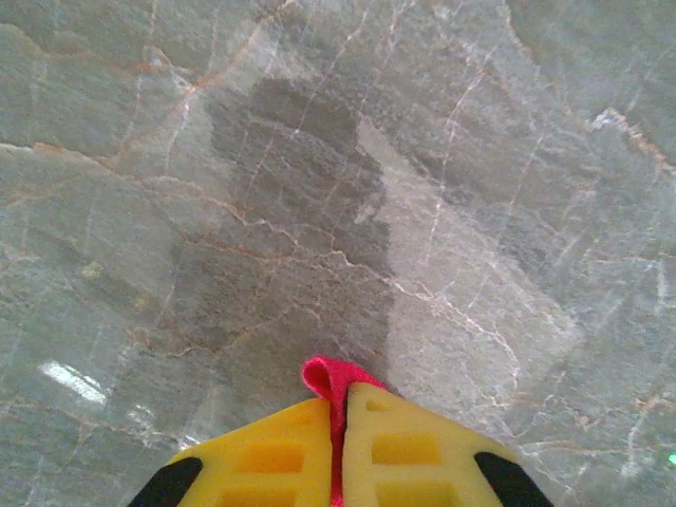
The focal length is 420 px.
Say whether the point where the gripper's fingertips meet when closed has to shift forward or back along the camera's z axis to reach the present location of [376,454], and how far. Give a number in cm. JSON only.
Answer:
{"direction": "back", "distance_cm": 2.4}

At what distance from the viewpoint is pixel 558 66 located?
0.087 meters

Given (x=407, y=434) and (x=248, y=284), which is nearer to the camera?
(x=407, y=434)

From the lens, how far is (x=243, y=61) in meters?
0.080

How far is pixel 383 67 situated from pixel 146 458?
0.106 meters

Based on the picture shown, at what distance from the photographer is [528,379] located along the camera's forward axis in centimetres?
10.7

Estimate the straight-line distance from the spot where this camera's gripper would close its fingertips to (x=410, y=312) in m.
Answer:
0.028

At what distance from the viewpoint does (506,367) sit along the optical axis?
4.16 inches

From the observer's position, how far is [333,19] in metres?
0.080

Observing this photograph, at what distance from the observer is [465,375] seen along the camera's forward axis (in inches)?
4.14

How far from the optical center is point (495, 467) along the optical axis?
5.9cm

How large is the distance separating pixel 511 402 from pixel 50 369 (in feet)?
0.371

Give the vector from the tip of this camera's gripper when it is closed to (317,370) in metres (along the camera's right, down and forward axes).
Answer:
(-0.005, -0.007, 0.005)

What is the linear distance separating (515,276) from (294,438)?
0.064 meters

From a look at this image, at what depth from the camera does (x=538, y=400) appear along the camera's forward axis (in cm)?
11.0

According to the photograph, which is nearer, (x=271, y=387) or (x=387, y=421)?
(x=387, y=421)

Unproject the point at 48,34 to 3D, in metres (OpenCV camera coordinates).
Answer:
(-0.052, -0.041, 0.076)

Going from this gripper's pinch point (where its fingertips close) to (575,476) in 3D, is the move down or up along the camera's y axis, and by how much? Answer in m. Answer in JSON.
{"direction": "down", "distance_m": 0.029}

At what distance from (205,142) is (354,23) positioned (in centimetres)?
3.8

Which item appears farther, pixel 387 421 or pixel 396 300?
pixel 396 300

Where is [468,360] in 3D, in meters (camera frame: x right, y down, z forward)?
(0.034, 0.027, 0.104)

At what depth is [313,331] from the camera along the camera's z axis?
97 mm

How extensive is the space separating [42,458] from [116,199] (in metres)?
0.067

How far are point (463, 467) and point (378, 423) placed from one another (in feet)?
0.060

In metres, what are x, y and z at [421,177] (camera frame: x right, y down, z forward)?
(0.019, -0.017, 0.090)
